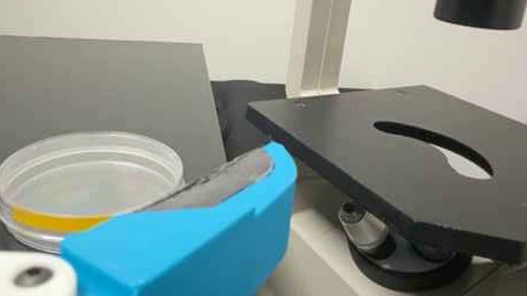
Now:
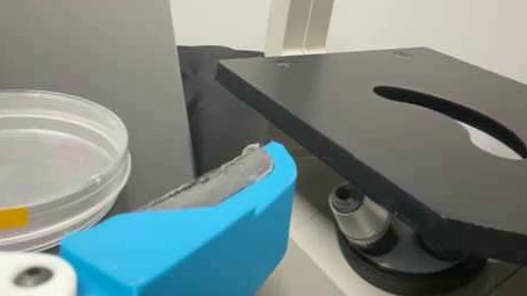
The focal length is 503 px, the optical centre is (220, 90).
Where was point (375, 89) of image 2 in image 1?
[375, 124]
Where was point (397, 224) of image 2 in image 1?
[395, 233]
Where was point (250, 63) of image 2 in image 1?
[274, 104]
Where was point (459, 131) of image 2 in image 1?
[439, 156]
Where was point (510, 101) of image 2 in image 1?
[488, 132]
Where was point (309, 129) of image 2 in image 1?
[319, 157]
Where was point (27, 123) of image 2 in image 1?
[104, 155]
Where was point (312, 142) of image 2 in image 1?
[322, 167]
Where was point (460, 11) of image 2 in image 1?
[475, 42]
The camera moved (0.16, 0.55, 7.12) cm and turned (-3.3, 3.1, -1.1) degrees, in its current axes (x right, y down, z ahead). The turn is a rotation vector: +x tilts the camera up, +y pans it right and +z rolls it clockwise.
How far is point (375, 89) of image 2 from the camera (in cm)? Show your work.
Match in image 1: (375, 124)
Lens distortion: small
Without the rotation = (375, 124) rotated by (3.3, -3.1, 1.1) degrees = (345, 97)
Disparity in x = 345 - 375 = -30 px
Pixels from centre = 345 - 220 = 125 px
Depth = (focal length · move right - pixels from centre · move ahead) / disparity = (503 · 0.16 - 125 · 7.12) / (-30) = (80.48 - 890) / (-30) = -809.52 / (-30) = 27.0 cm
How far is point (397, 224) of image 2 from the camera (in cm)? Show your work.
Match in image 1: (395, 233)
Lens distortion: small
Without the rotation = (395, 233) rotated by (3.3, -3.1, 1.1) degrees = (360, 203)
Disparity in x = 360 - 397 = -37 px
Pixels from centre = 360 - 220 = 140 px
Depth = (focal length · move right - pixels from centre · move ahead) / disparity = (503 · 0.16 - 140 · 7.12) / (-37) = (80.48 - 996.8) / (-37) = -916.32 / (-37) = 24.8 cm
